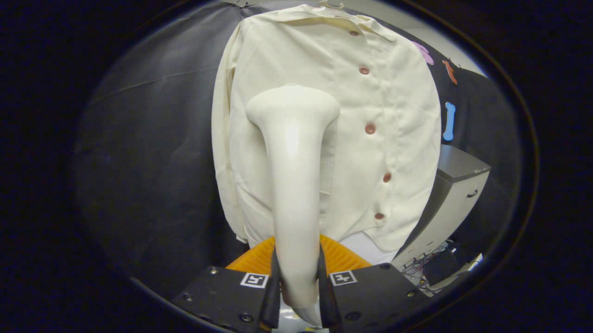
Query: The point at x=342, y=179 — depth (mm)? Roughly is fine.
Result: 206 millimetres
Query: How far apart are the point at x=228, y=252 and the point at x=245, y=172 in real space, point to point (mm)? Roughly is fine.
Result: 385 millimetres
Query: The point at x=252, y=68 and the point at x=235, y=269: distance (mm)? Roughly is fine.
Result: 248 millimetres
